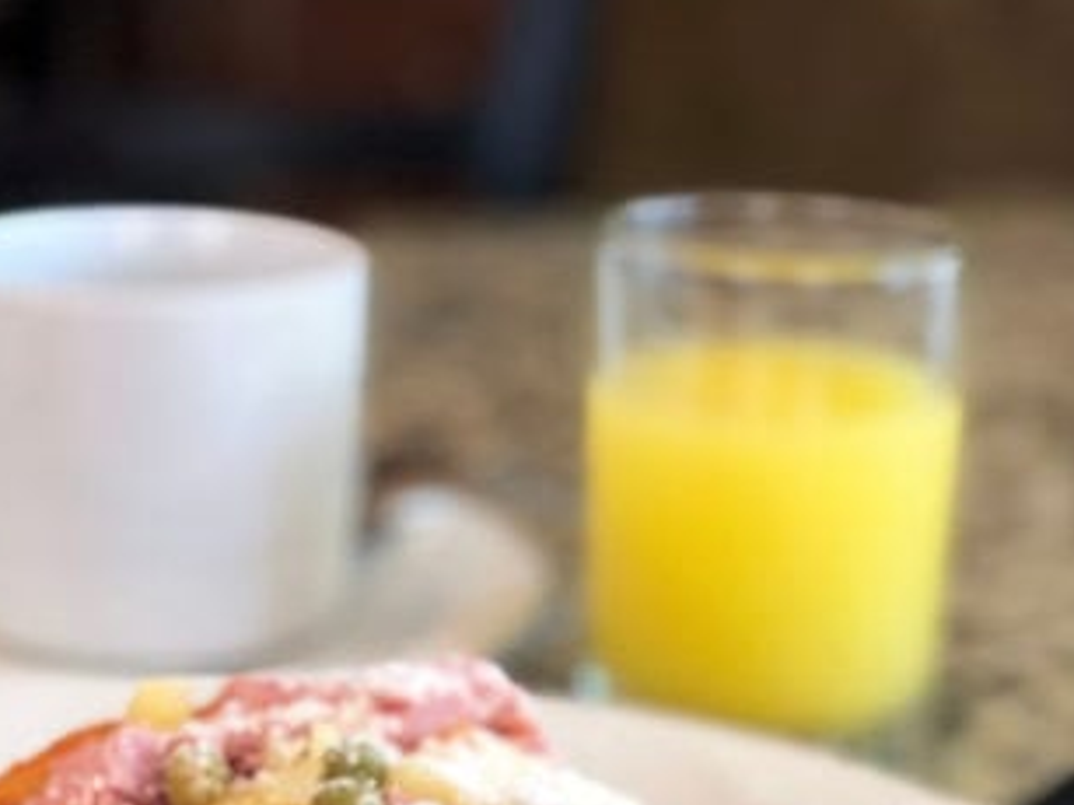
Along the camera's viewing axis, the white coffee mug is 74.0 centimetres out.
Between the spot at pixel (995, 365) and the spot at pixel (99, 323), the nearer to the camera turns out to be the spot at pixel (99, 323).
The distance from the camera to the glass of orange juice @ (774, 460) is 75.9 centimetres.
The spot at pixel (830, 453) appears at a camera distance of 75.8 centimetres.
